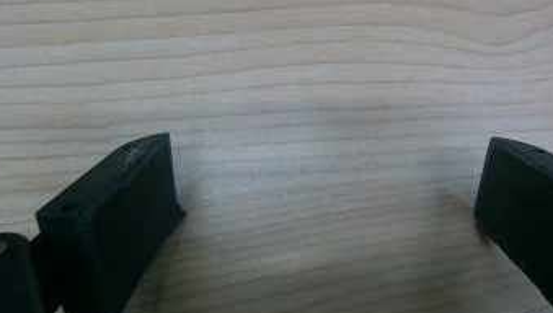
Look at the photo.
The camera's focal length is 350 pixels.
<question>From the point at (366, 56), how far is the grained wooden table at (299, 44), in inches?</question>
<answer>0.9</answer>
<question>Report the depth value at the grained wooden table at (299, 44). Report lengths in inches.</question>
<answer>4.8</answer>
<question>Estimate how far from the lens the point at (62, 35) is. Report lengths in inches.</question>
<answer>5.0</answer>
<question>Tell me the distance between the camera and the point at (366, 56). Report lengths in inches.</question>
<answer>4.7</answer>
<question>Depth of the point at (480, 36) from the viewer, in inches?</question>
<answer>4.8</answer>
<question>nearer the camera? the point at (141, 240) or the point at (403, 193)</question>
<answer>point at (141, 240)</answer>
<question>Find which of the point at (296, 266) and the point at (191, 54) lies farther from the camera.</question>
<answer>point at (191, 54)</answer>
